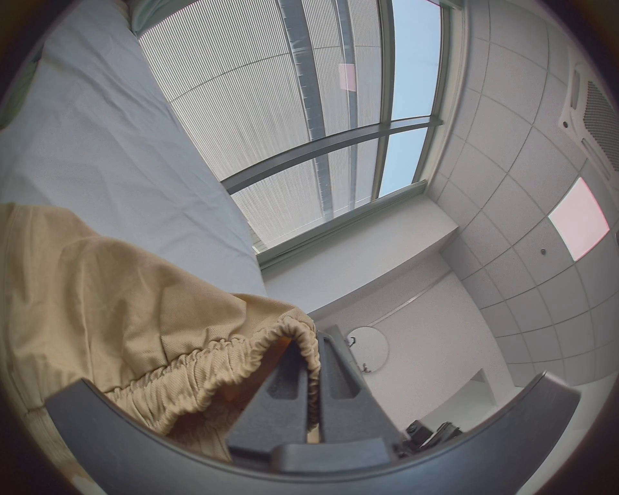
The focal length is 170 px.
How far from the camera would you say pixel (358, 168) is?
Roughly 5.5 ft from the viewpoint.
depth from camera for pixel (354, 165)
Estimated at 5.3 ft.
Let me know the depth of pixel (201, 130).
About 2.8 ft from the camera.
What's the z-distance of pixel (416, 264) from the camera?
It's roughly 7.9 ft from the lens.
